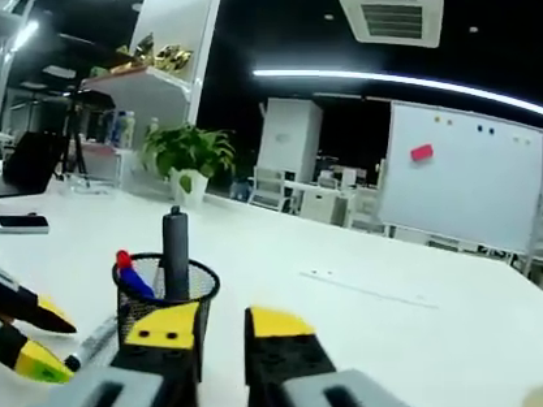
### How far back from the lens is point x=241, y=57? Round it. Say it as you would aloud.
Three hundred eighty-four centimetres.

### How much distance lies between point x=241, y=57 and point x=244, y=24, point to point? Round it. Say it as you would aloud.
One hundred centimetres.

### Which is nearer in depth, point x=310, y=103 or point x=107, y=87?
Point x=107, y=87.

